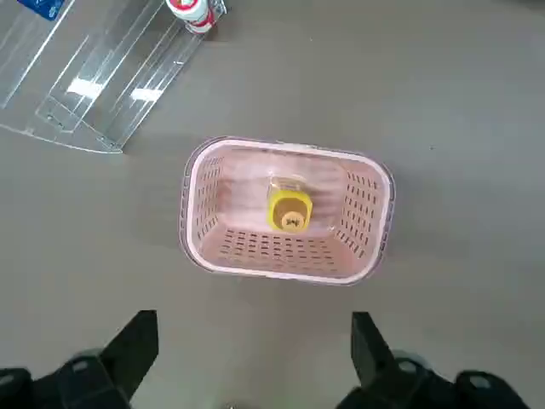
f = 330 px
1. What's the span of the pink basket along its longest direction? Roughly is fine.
about 30 cm
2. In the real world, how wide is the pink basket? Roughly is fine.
about 20 cm
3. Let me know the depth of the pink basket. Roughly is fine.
about 53 cm
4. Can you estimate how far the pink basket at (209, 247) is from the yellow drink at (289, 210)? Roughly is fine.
about 15 cm
